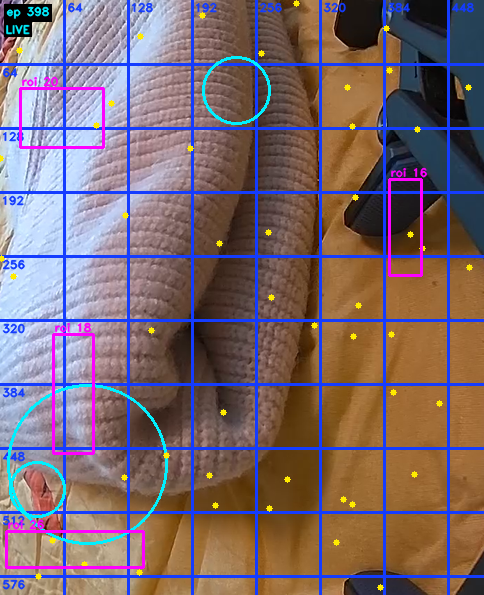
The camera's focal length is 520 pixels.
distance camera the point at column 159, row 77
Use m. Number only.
0.151

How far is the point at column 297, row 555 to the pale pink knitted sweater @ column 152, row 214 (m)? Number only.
0.110

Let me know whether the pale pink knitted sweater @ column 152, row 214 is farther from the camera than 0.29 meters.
No

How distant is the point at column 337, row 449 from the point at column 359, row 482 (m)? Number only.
0.012

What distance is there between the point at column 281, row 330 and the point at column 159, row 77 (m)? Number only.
0.087

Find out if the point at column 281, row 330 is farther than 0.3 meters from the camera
No

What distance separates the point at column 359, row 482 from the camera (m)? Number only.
0.136

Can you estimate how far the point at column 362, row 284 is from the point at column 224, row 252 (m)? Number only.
0.040

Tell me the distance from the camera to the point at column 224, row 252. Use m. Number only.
0.146

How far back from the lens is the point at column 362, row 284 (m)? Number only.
0.147

